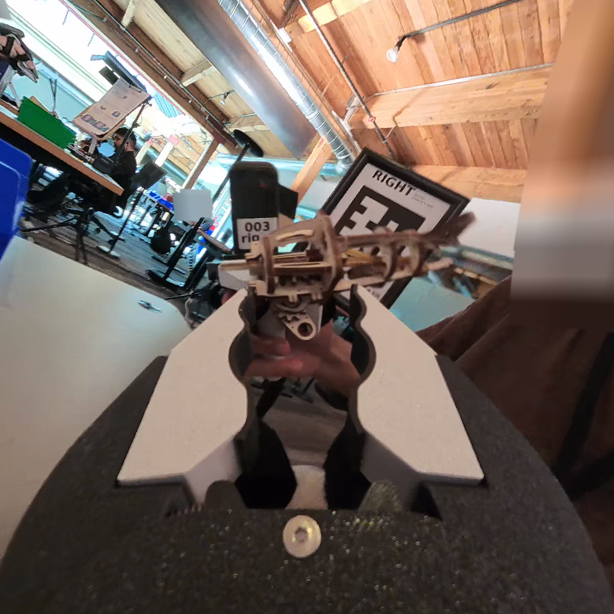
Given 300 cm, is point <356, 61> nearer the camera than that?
No
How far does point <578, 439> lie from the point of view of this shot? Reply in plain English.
About 27 cm from the camera.
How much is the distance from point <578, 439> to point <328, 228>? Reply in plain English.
They're about 31 cm apart.
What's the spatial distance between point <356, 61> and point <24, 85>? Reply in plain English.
Close to 369 cm.
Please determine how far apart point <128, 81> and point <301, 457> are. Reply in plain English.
I get 261 cm.
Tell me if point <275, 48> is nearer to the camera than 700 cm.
Yes
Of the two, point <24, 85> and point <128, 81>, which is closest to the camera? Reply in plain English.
Closer: point <128, 81>
